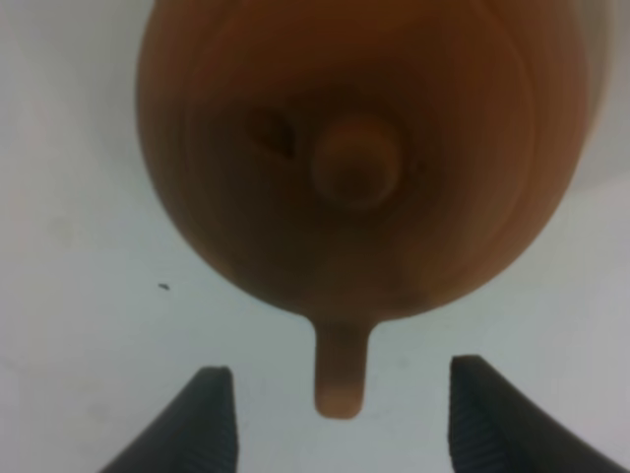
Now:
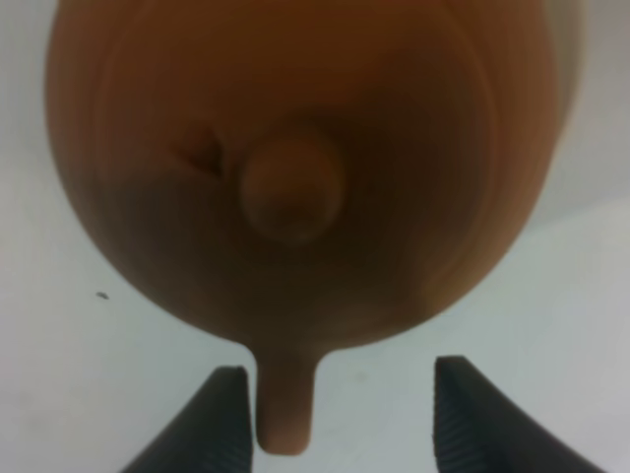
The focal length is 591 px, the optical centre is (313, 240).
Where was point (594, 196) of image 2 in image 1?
[622, 189]
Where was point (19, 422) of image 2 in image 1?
[84, 412]
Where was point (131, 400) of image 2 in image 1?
hidden
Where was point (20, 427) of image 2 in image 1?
[84, 417]
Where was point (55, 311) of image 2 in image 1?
[120, 306]
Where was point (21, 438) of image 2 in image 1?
[85, 427]
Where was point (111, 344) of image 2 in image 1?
[170, 336]
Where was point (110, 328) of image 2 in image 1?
[169, 321]
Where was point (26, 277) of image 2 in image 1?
[94, 275]
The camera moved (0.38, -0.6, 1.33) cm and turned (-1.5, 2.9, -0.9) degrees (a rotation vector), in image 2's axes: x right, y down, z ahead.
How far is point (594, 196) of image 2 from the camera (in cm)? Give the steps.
Match in image 1: (622, 189)
Lens distortion: small
Without the rotation = (622, 189) rotated by (1.5, -2.9, 0.9) degrees = (586, 179)
Parallax in y = 179 - 196 = -17 px
Pixels from centre = 179 - 240 = -61 px
Depth = (focal length * move down - pixels from centre * move ahead) / parallax = (591 * (-0.6) - (-61) * 1.33) / (-17) = (-354.6 - (-81.13)) / (-17) = -273.47 / (-17) = 16.1 cm
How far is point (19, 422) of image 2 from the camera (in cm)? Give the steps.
Match in image 1: (84, 412)
Lens distortion: small
Without the rotation = (84, 412) rotated by (1.5, -2.9, 0.9) degrees = (48, 395)
Parallax in x = 48 - 19 = 29 px
Pixels from centre = 48 - 313 = -265 px
Depth = (focal length * move right - pixels from centre * move ahead) / parallax = (591 * 0.38 - (-265) * 1.33) / 29 = (224.58 - (-352.45)) / 29 = 577.03 / 29 = 19.9 cm
